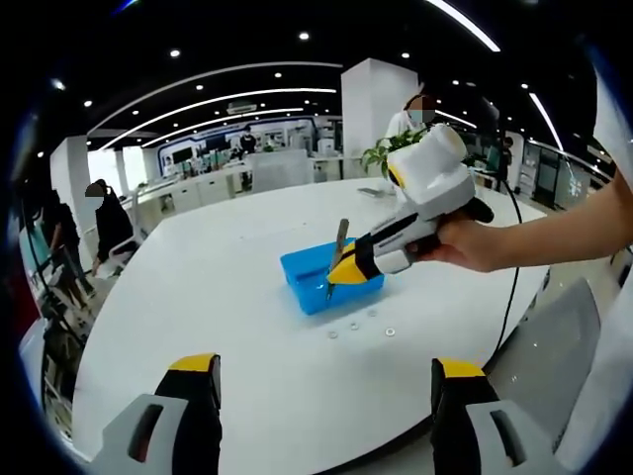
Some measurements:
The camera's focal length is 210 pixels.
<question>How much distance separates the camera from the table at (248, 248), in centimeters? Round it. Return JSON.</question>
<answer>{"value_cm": 54}</answer>
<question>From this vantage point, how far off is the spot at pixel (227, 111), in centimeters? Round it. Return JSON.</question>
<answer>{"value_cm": 360}</answer>
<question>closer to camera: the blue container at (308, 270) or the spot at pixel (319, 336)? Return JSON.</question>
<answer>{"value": "spot at pixel (319, 336)"}</answer>
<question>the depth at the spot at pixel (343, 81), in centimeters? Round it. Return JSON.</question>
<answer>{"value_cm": 256}</answer>
